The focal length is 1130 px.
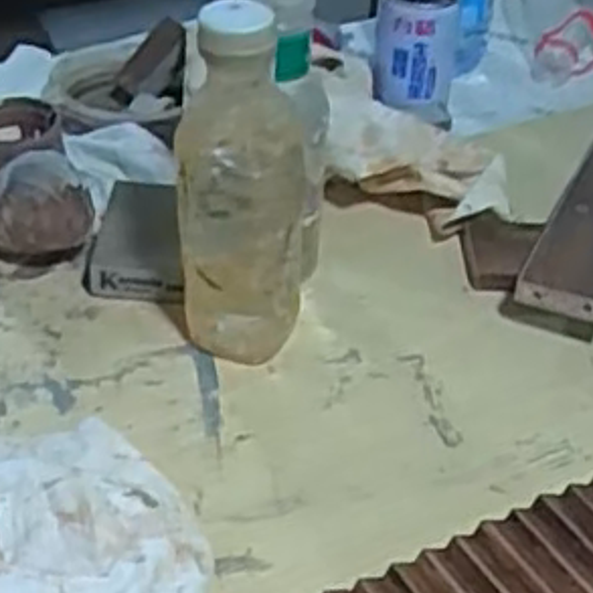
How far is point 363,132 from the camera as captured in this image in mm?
781

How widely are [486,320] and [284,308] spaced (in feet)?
0.49

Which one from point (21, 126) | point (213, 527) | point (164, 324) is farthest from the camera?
point (21, 126)

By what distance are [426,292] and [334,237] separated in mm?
91

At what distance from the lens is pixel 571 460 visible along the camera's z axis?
641mm

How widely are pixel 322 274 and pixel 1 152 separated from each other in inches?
9.11

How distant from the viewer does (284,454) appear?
0.63m

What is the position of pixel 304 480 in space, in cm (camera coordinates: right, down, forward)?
(0.4, 10.2, 61.9)

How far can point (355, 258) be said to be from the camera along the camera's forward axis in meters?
0.80

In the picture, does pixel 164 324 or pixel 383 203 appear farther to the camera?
pixel 383 203

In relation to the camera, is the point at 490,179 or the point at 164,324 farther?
the point at 490,179

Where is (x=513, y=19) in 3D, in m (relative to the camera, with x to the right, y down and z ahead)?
(0.209, -0.265, 1.117)

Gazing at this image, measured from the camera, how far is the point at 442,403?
670 mm

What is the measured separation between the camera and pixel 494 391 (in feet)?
2.23

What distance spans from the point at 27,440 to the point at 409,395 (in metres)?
0.22

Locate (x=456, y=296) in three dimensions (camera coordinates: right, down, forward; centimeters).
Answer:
(10.6, 0.0, 75.4)

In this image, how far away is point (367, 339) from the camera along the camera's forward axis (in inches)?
28.15

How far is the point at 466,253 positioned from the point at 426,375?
0.413 feet

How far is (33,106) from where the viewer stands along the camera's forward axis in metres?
0.80

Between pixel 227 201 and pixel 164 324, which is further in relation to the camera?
pixel 164 324

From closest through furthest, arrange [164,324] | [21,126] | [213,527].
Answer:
[213,527], [164,324], [21,126]

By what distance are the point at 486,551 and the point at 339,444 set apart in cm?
14.9

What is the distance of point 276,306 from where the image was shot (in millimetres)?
666
